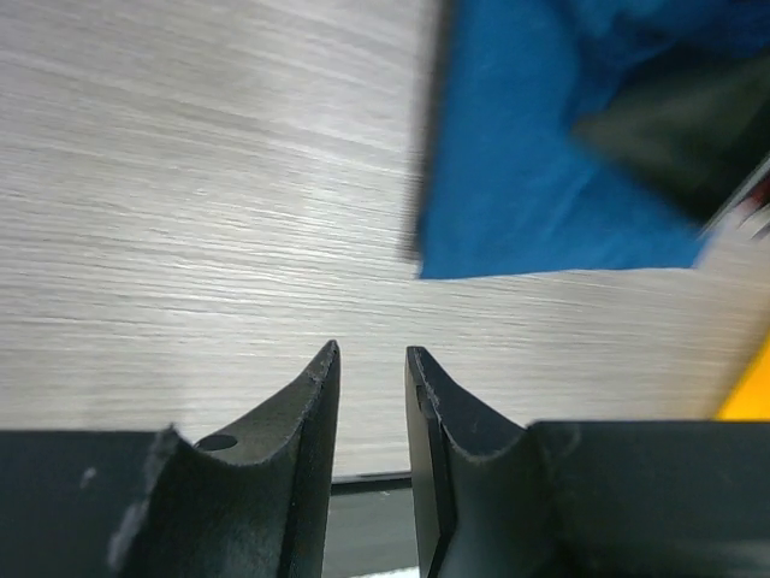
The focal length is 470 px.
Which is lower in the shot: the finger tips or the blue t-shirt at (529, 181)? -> The finger tips
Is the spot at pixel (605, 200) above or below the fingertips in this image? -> Above
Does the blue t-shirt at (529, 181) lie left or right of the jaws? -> Right
